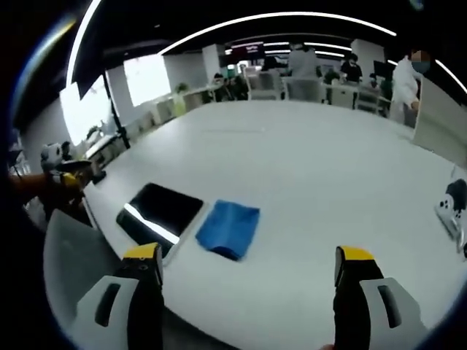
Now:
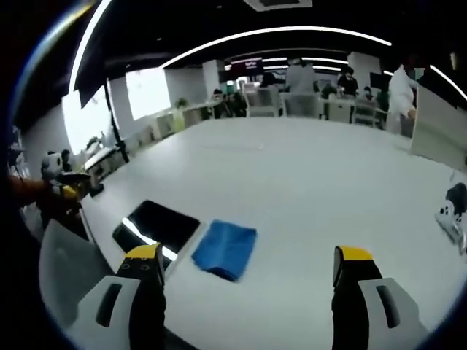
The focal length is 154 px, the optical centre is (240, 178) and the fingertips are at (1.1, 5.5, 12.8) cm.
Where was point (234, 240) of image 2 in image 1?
[239, 219]
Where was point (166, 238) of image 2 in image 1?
[169, 221]
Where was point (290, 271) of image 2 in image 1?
[292, 251]
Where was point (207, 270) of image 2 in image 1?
[211, 249]
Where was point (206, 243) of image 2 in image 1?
[210, 223]
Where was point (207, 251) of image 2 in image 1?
[211, 230]
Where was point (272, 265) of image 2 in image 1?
[275, 245]
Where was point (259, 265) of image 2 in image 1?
[262, 246]
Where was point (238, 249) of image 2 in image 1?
[242, 228]
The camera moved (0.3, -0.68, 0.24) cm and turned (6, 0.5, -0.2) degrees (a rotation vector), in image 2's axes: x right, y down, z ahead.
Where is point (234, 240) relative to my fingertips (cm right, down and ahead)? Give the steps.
In image 1: (239, 219)
Lens distortion: small
With the camera's turn undone = (239, 219) rotated by (-6, -0.5, 0.2) degrees = (237, 237)
Shift in x = 237 - 234 = 3 px, too small to triangulate
Depth by eye ≈ 24.0 cm
Right of the camera ≈ -1.0 cm
Down from the camera ≈ 10.3 cm
From the fingertips = (right, down, depth) - fingertips = (-1.0, 10.3, 24.0) - (1.1, 5.5, 12.8) = (-2.1, 4.8, 11.2) cm
Is that point where the fingertips would close? no
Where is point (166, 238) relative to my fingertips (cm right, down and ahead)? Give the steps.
In image 1: (169, 221)
Lens distortion: too large to triangulate
Depth by eye ≈ 26.7 cm
Right of the camera ≈ -14.9 cm
Down from the camera ≈ 12.2 cm
From the fingertips = (right, down, depth) - fingertips = (-14.9, 12.2, 26.7) - (1.1, 5.5, 12.8) = (-16.0, 6.7, 13.9) cm
Is that point where the fingertips would close? no
